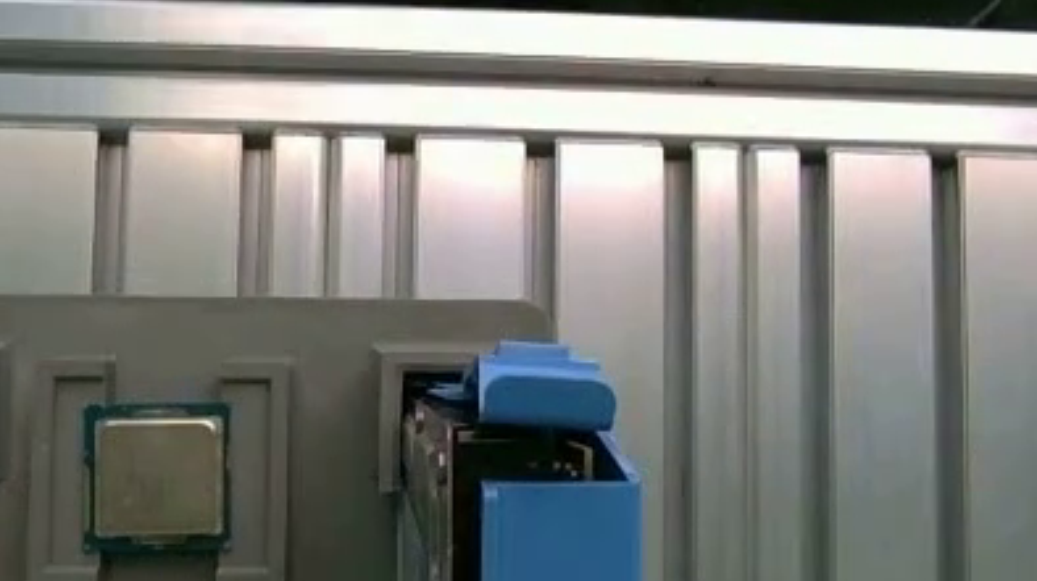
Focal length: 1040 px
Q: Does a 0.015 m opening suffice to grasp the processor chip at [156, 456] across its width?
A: No.
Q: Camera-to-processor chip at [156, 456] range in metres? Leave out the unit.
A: 0.260
